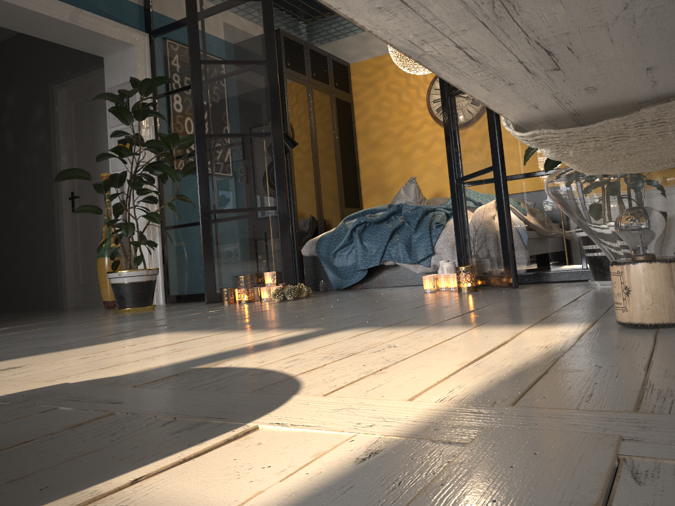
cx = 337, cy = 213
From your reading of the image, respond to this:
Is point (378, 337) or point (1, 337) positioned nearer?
point (378, 337)

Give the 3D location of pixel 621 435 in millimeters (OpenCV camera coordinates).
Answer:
(322, 252, 661)

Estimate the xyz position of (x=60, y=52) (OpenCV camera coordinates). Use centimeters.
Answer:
(-283, -164, 596)

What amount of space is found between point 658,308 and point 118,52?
4.89 m

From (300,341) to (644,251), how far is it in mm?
952

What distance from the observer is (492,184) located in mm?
3197

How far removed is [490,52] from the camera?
0.39m

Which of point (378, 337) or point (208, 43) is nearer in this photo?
point (378, 337)

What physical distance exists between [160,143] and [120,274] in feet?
3.30

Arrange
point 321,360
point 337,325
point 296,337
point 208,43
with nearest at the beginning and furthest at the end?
point 321,360 < point 296,337 < point 337,325 < point 208,43

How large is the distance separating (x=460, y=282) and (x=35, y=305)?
4.82m

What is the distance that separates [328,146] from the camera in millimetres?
6469

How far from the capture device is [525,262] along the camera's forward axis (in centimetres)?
343

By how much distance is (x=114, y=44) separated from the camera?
4955mm

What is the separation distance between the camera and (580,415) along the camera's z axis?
0.75m

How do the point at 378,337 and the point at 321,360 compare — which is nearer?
the point at 321,360

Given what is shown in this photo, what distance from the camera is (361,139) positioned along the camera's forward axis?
7.05 m

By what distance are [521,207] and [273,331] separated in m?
1.97

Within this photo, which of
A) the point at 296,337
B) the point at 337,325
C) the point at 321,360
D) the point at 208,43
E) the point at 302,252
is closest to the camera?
the point at 321,360

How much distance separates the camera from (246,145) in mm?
4294

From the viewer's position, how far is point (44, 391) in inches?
49.6

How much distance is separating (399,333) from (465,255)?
195 centimetres

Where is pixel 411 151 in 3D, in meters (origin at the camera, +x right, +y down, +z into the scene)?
(0.85, -0.71, 6.71)
